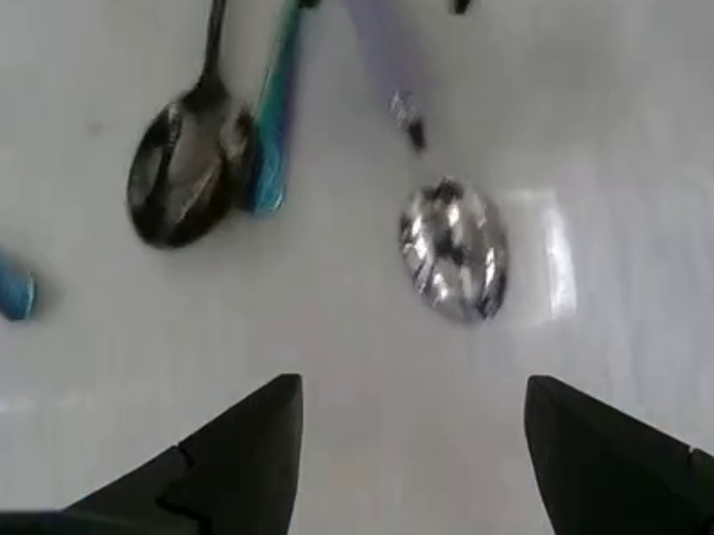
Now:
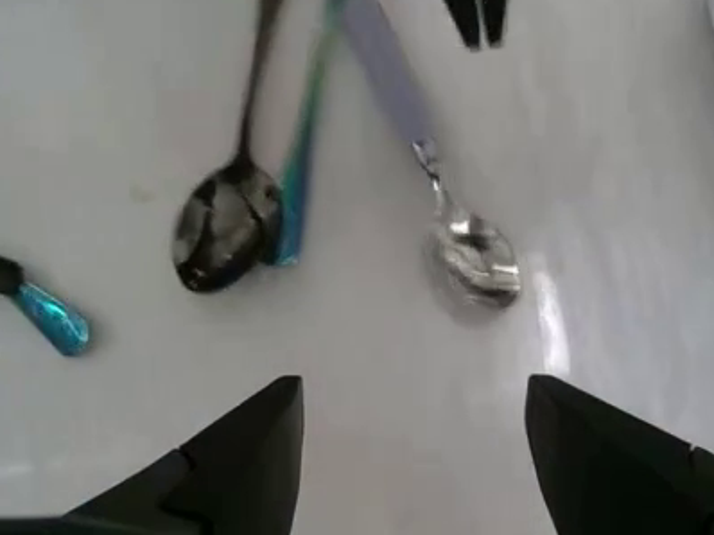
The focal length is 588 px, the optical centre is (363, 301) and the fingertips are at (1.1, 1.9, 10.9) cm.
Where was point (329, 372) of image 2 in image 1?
[311, 344]
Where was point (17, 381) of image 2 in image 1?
out of view
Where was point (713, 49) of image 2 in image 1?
out of view
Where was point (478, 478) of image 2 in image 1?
[475, 464]
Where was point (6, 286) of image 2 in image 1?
out of view
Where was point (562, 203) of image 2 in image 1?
[567, 137]
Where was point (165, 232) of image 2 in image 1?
[120, 172]
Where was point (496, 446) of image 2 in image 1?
[494, 428]
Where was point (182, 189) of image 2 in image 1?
[141, 119]
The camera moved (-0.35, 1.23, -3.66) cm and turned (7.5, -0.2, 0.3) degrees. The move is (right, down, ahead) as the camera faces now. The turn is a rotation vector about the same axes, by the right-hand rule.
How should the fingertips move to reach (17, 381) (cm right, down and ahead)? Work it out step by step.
Match in image 1: out of view, so can't triangulate
Estimated depth ≈ 26.3 cm
Right of the camera ≈ -15.7 cm
Down from the camera ≈ 3.6 cm
Offset = (right, down, depth) - fingertips = (-15.7, 3.6, 26.3) - (1.1, 1.9, 10.9) = (-16.8, 1.7, 15.4) cm
Is that point where the fingertips would close? no
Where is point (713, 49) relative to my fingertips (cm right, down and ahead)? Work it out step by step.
Match in image 1: out of view, so can't triangulate
Estimated depth ≈ 25.4 cm
Right of the camera ≈ 15.3 cm
Down from the camera ≈ -11.0 cm
Offset = (right, down, depth) - fingertips = (15.3, -11.0, 25.4) - (1.1, 1.9, 10.9) = (14.2, -12.9, 14.5) cm
Is that point where the fingertips would close? no
